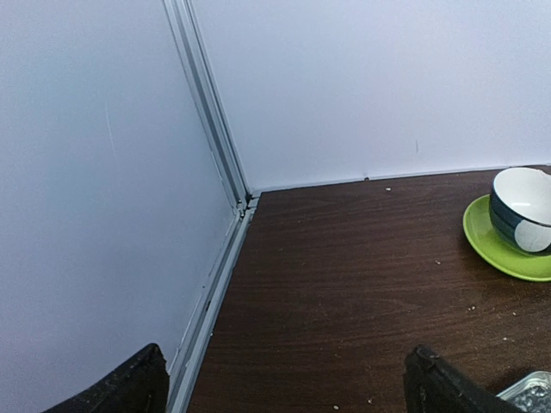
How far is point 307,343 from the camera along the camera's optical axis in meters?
0.239

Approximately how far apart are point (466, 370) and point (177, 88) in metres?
0.455

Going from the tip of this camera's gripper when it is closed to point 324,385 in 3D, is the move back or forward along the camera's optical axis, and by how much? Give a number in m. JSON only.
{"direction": "forward", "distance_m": 0.109}

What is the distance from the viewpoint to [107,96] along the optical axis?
0.228 m

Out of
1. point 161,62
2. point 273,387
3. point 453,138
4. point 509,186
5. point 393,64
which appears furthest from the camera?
point 453,138

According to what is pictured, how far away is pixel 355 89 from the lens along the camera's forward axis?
0.401 metres

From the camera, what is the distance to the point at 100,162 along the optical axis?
220mm

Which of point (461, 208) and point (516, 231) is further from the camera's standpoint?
point (461, 208)

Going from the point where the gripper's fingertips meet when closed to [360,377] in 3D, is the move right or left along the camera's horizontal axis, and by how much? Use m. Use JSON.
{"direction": "right", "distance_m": 0.061}

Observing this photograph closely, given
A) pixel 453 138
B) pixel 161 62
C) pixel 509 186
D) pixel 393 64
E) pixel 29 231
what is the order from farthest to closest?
pixel 453 138 → pixel 393 64 → pixel 161 62 → pixel 509 186 → pixel 29 231

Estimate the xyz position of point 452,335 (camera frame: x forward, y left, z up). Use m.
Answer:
(0.206, -0.146, -0.104)

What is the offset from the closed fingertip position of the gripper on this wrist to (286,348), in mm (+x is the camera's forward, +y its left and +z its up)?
(147, -2, -66)

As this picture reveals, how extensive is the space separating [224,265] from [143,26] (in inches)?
13.03

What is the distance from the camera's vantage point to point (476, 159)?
16.59 inches

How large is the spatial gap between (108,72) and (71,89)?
0.055 m

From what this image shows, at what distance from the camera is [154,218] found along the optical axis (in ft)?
0.955

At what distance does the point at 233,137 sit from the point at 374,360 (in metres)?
0.397

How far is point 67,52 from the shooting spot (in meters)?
0.175

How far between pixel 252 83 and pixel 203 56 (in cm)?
9.2

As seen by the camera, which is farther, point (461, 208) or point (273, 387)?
point (461, 208)

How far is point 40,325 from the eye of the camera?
140 mm

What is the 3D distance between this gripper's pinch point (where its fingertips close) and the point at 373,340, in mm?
164

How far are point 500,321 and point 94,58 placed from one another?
0.449 meters

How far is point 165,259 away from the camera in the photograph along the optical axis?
0.980 ft

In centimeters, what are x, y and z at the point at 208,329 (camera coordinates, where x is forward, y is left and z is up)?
(27.4, 7.6, -11.8)

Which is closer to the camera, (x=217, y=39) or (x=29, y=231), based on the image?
(x=29, y=231)

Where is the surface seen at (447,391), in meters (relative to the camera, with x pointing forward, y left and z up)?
(0.063, -0.047, -0.050)
